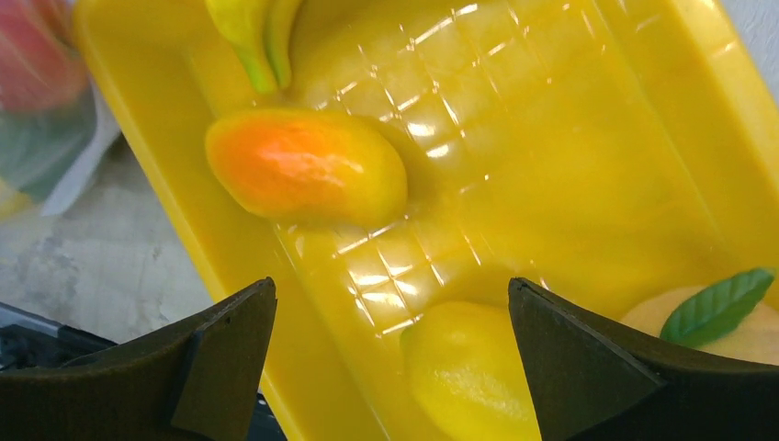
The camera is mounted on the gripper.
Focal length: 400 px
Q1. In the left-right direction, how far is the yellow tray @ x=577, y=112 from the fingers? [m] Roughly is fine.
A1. right 0.09 m

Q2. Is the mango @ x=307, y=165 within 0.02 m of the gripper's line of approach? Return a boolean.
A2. false

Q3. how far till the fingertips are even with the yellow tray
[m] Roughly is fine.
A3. 0.09 m

